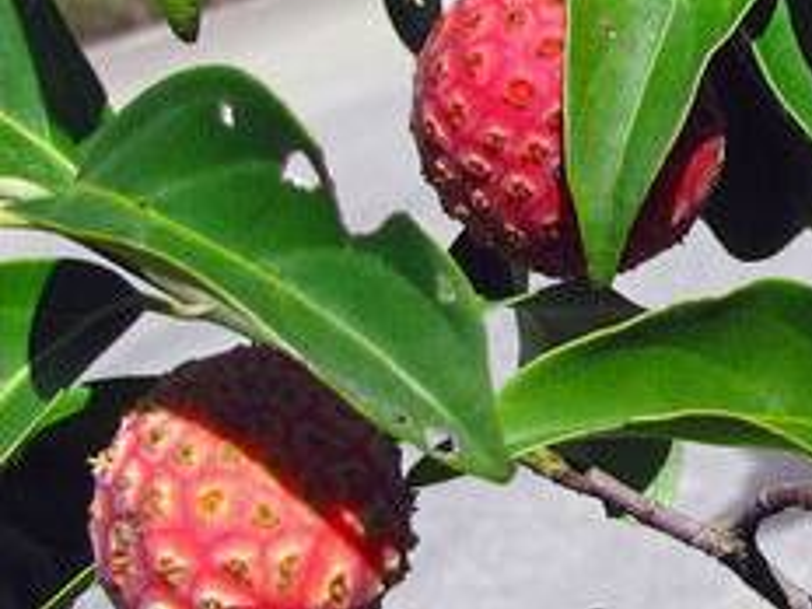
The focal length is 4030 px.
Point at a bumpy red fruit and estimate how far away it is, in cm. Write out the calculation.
Pixel: (246, 512)
Endpoints: (106, 586), (386, 442)
Apparent span = √((386 - 106)² + (586 - 442)²) = 315 px
True span ≈ 2.6 cm
Distance from the camera = focal length × true span / apparent span = 4030 × 2.6 / 315 = 33.3 cm
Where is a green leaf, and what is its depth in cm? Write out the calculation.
Pixel: (285, 257)
Endpoints: (110, 124), (505, 463)
Apparent span = √((505 - 110)² + (463 - 124)²) = 521 px
True span ≈ 4.1 cm
Distance from the camera = focal length × true span / apparent span = 4030 × 4.1 / 521 = 31.7 cm
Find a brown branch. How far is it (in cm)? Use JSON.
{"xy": [729, 558], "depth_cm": 36.7}
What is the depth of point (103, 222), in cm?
31.3
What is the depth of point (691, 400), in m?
0.328
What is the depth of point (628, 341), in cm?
32.6
